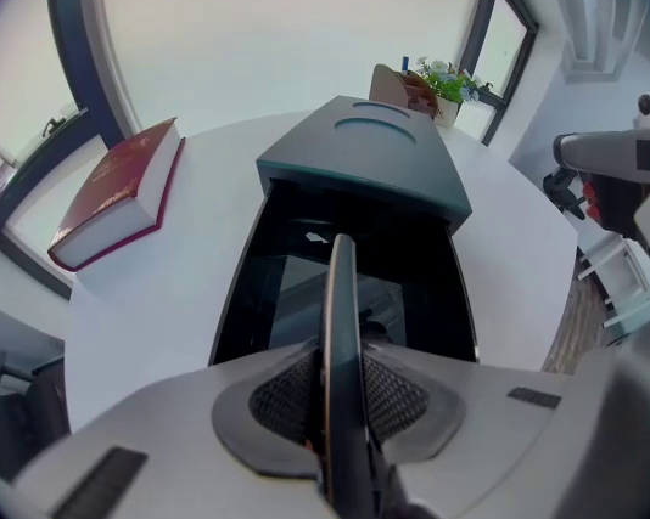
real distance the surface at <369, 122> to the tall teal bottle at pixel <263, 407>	no tall teal bottle visible
